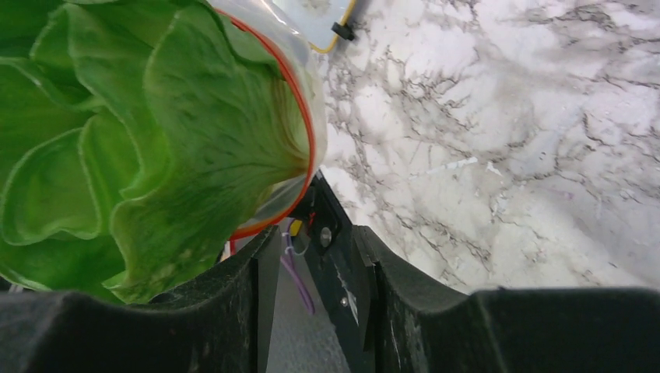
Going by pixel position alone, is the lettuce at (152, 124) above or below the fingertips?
The lettuce at (152, 124) appears above the fingertips in the picture.

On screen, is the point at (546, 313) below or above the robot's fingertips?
The point at (546, 313) appears below the robot's fingertips in the picture.

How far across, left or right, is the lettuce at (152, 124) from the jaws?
For the lettuce at (152, 124): 4 cm to the left.

